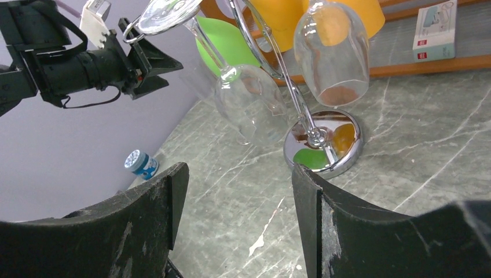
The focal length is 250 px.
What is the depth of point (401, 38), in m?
0.512
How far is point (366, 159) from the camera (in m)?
0.400
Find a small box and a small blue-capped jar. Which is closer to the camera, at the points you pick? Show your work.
Small box: at (433, 44), depth ≈ 39.7 cm
Small blue-capped jar: at (140, 163), depth ≈ 68.9 cm
Comparison: 39.7 < 68.9
Closer to the camera: small box
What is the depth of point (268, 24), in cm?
35.7
